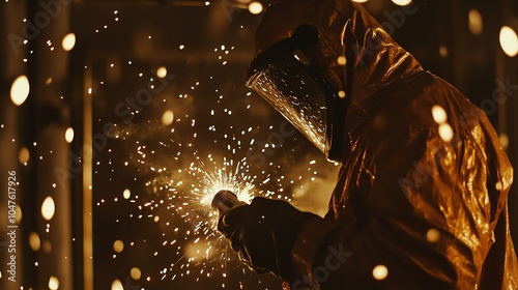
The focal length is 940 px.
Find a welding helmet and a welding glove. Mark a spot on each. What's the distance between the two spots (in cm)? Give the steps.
Welding helmet: pixel (300, 89), depth ≈ 215.0 cm
Welding glove: pixel (264, 233), depth ≈ 201.3 cm
Difference in the image plane ≈ 32.8 cm
Depth difference = 215.0 - 201.3 = 13.7 cm
Total distance = sqrt(difference in the image plane^2 + depth difference^2) = sqrt(32.8^2 + 13.7^2) = 35.5 cm
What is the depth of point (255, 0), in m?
2.704
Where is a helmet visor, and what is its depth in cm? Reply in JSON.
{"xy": [294, 95], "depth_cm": 217.5}
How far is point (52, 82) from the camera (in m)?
2.553
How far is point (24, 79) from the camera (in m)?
2.526
